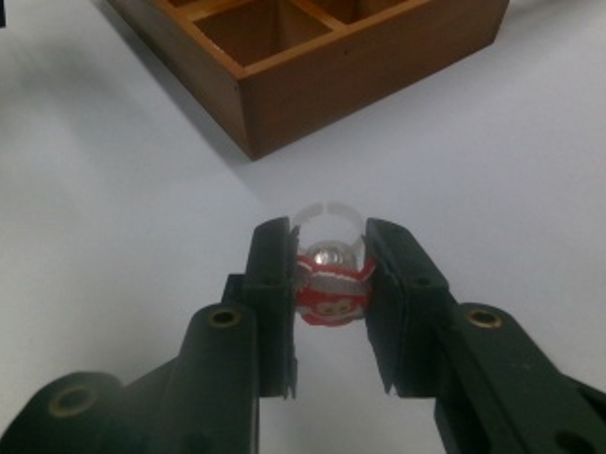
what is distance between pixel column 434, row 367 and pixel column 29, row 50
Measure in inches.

14.3

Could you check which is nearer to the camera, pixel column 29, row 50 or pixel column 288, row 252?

pixel column 288, row 252

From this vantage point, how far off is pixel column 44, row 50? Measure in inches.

11.9

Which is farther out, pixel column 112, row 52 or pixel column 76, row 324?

pixel column 112, row 52

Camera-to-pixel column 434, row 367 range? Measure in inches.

2.7

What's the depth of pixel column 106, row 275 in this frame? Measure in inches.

7.1

